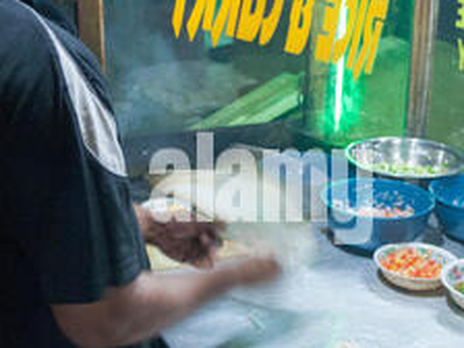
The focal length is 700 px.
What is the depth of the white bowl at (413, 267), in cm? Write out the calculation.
Endpoints: (374, 253), (447, 265)
Real size ≈ 30.0 cm
Size in the image = √((447 − 374)² + (265 − 253)²) = 74 px
Distance = focal length × real size / size in the image = 700 × 30.0 / 74 = 283.8 cm
